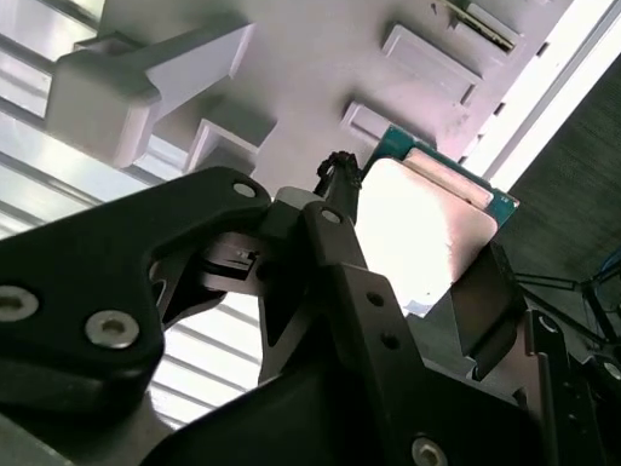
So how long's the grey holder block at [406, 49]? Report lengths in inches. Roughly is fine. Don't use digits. two inches
